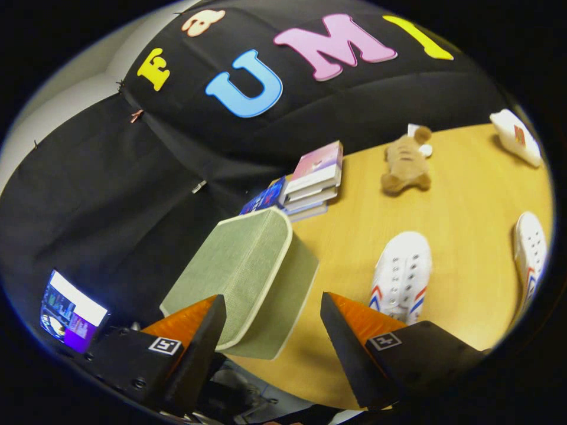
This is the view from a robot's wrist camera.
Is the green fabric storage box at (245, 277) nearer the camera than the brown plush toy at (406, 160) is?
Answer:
yes
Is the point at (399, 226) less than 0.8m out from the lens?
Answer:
yes
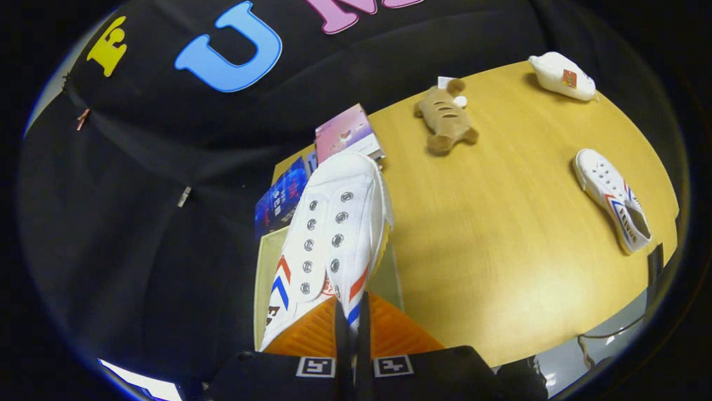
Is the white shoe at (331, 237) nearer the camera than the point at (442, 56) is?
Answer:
yes
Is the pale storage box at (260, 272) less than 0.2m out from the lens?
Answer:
no
